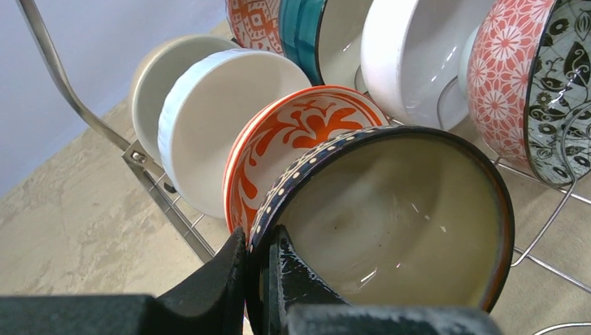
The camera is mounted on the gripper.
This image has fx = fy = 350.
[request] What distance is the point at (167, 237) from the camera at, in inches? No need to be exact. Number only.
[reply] 14
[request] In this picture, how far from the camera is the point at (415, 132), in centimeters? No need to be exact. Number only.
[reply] 13
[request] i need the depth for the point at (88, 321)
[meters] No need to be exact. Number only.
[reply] 0.03
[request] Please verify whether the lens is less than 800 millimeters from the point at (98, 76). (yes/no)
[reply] Yes.
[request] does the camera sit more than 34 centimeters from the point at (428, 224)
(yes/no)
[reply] No.
